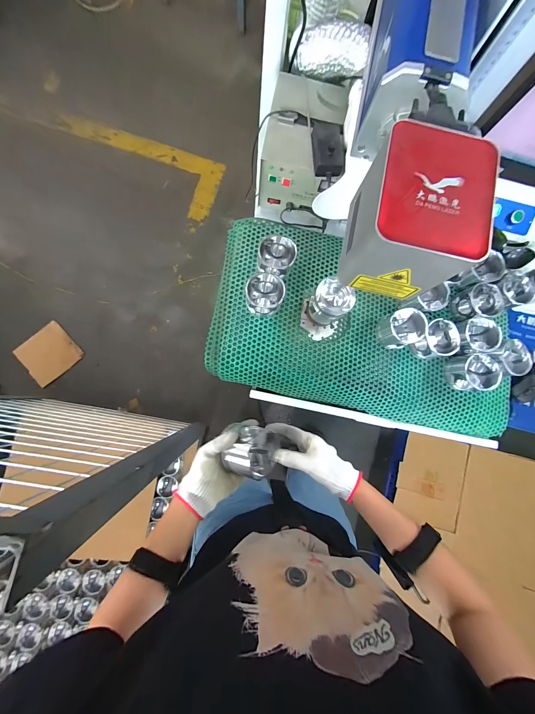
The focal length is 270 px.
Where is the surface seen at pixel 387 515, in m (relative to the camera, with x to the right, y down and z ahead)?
(0.174, 0.229, 0.393)

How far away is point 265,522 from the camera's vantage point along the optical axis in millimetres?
441

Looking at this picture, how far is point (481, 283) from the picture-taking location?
0.61m

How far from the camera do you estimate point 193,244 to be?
57.68 inches

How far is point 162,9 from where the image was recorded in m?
1.49

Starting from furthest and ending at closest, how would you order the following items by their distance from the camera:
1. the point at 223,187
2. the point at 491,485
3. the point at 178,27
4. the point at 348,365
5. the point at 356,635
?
the point at 223,187 → the point at 178,27 → the point at 491,485 → the point at 348,365 → the point at 356,635

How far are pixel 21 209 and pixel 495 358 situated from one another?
1982mm

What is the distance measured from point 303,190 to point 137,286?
1.05m

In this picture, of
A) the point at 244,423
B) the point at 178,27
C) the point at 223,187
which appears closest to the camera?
the point at 244,423

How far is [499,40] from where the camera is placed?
33.4cm

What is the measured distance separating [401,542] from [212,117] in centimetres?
243.3

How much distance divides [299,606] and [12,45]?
2.55 meters

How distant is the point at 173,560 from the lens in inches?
14.55

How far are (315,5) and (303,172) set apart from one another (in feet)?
1.07

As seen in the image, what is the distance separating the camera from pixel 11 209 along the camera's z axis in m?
1.30

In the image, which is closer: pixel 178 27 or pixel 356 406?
pixel 356 406

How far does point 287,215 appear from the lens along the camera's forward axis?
2.212 ft

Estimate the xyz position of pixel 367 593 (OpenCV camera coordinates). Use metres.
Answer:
(0.091, 0.215, 0.245)

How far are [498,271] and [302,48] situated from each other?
2.061 ft

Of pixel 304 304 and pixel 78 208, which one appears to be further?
pixel 78 208

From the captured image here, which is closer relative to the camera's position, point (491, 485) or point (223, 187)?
point (491, 485)

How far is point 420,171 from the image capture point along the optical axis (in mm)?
236

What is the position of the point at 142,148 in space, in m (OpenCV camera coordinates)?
(-0.663, -1.105, 1.437)
